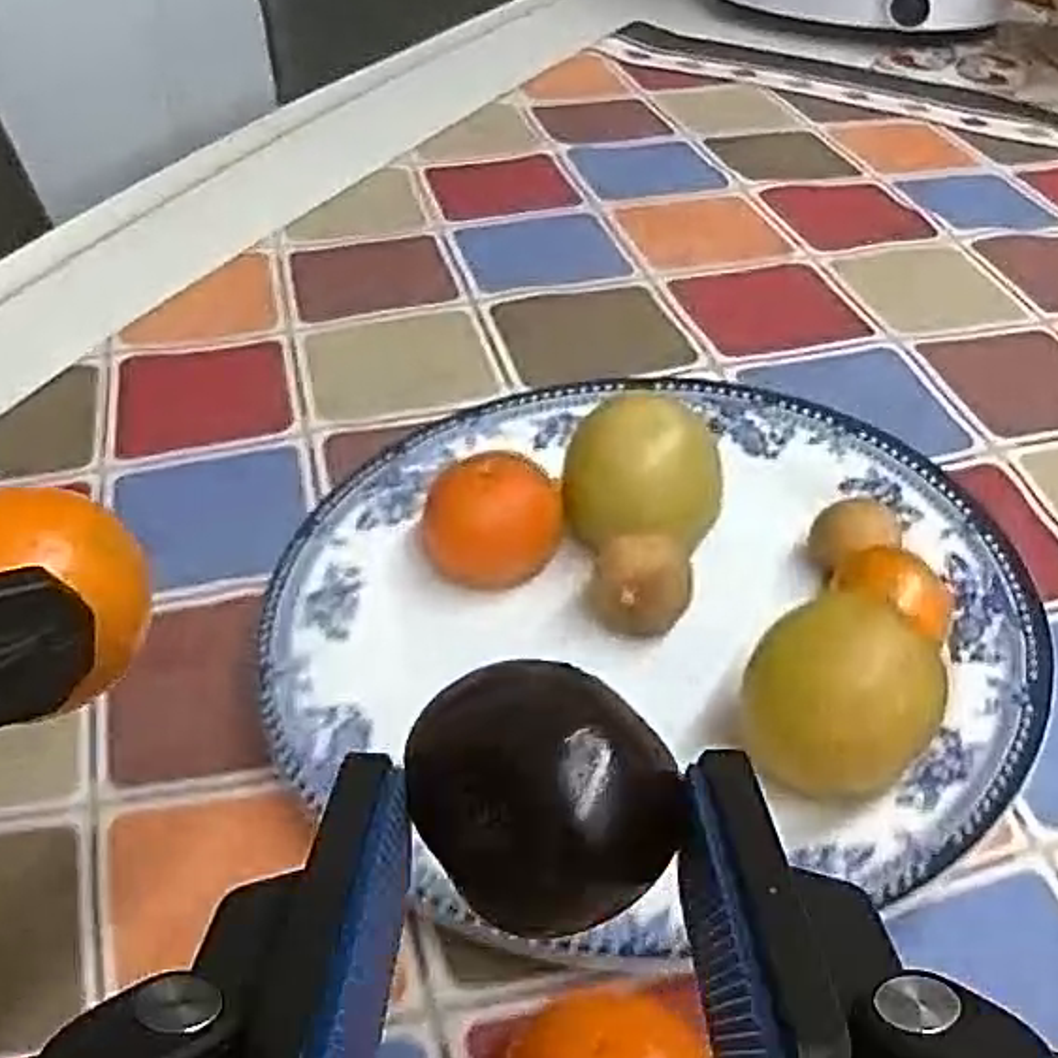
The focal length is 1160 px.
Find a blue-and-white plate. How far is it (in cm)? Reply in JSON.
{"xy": [362, 625], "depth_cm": 32.0}
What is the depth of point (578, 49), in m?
0.745
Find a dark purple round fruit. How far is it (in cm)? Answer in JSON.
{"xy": [550, 804], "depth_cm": 11.2}
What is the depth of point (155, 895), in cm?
25.9
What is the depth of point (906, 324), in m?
0.453
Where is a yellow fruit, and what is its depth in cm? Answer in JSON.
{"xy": [844, 686], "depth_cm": 25.3}
